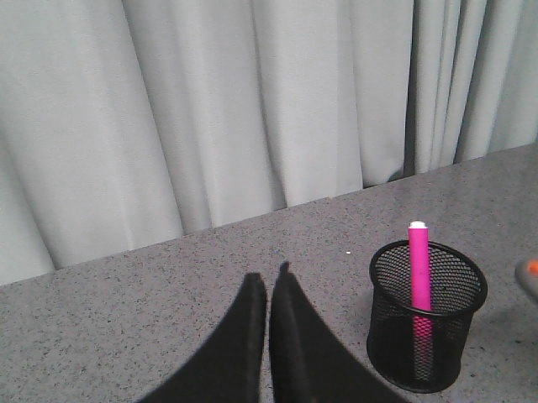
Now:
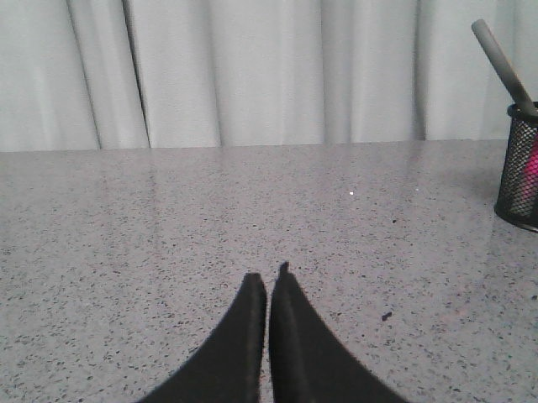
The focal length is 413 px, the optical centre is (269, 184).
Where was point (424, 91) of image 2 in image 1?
[279, 161]
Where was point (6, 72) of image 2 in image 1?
out of view
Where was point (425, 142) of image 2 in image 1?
[287, 213]
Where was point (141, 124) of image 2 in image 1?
out of view
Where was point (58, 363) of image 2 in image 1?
out of view
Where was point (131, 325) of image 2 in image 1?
out of view
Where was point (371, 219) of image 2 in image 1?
out of view
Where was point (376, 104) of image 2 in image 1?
[232, 186]
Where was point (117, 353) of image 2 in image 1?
out of view
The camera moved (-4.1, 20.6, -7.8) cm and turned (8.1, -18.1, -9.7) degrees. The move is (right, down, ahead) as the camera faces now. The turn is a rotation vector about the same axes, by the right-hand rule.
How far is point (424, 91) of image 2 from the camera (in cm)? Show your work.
Match in image 1: (279, 161)
Lens distortion: small
With the camera's turn undone = (279, 161) rotated by (-8.1, 18.1, 9.7) degrees = (414, 234)
Disparity in y = 234 - 91 = 143 px
Pixels from centre = 234 - 184 = 50 px
Depth = (focal length * move down - pixels from centre * move ahead) / disparity = (413 * 20.6 - 50 * (-7.8)) / 143 = (8507.8 - (-390)) / 143 = 8897.8 / 143 = 62.2 cm
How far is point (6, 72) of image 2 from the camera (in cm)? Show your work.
Match in image 1: out of view, so can't triangulate
Estimated depth ~ 57.5 cm
